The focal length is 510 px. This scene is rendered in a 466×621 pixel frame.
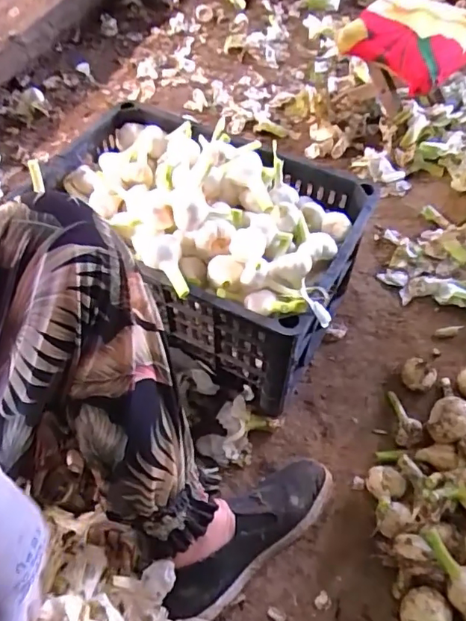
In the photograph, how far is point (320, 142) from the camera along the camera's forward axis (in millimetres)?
1082

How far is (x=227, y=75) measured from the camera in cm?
120.8

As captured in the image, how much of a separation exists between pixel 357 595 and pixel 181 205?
1.752 ft

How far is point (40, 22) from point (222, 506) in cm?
114.9

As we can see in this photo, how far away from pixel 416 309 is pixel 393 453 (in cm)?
28.0

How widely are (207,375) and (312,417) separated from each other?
6.94 inches

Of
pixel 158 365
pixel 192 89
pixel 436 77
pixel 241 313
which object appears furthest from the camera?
pixel 192 89

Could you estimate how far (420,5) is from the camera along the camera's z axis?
40.32 inches

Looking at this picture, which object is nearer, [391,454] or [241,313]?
[241,313]

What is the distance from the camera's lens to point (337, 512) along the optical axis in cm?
68.6

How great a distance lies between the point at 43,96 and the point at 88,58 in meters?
0.185

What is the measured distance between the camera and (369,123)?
1126 mm

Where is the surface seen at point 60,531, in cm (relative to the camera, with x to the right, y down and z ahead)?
(-18.8, 24.3, 54.7)

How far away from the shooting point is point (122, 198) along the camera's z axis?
69.0 centimetres

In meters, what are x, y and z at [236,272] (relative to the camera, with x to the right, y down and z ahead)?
(0.004, -0.046, 0.611)

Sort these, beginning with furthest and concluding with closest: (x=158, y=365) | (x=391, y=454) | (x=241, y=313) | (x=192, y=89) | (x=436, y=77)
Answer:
(x=192, y=89), (x=436, y=77), (x=391, y=454), (x=241, y=313), (x=158, y=365)

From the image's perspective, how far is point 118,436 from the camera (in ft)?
1.559

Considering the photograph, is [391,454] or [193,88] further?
[193,88]

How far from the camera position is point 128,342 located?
458 mm

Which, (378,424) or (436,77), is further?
(436,77)

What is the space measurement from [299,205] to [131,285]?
0.308m

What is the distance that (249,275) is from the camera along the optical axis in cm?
60.5

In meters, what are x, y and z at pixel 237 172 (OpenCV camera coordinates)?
(0.005, -0.180, 0.668)
